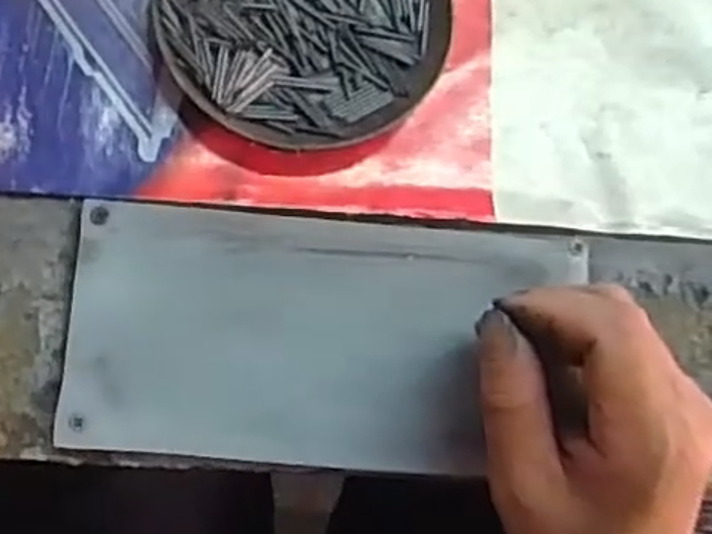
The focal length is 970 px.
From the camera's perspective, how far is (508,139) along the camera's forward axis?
1.343 ft

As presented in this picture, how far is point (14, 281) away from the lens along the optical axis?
0.362 metres

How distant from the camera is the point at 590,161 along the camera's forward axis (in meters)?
0.418

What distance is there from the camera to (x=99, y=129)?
37.7 centimetres

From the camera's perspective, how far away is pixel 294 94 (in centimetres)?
38.5

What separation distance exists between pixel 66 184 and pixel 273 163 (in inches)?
3.25

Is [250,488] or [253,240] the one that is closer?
[253,240]

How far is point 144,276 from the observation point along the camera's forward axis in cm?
36.2

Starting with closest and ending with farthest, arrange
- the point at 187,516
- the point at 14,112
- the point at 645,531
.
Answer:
the point at 645,531, the point at 14,112, the point at 187,516

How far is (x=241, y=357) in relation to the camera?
367 mm

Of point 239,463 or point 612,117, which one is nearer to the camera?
point 239,463

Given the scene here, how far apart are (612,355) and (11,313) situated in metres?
0.212

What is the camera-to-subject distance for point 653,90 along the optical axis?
16.83 inches

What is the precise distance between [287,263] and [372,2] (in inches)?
4.54

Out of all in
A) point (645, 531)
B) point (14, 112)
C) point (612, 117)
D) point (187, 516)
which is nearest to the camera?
point (645, 531)

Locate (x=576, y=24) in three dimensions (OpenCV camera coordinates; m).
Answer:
(0.090, -0.102, 0.427)

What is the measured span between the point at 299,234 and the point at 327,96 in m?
0.057

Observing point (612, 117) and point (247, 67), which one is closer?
point (247, 67)

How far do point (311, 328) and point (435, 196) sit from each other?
0.246 ft

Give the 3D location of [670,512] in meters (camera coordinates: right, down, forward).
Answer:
(0.094, 0.075, 0.328)

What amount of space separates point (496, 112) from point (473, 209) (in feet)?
0.142

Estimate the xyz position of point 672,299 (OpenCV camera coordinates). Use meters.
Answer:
(0.122, 0.012, 0.416)

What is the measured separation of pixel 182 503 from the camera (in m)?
0.486
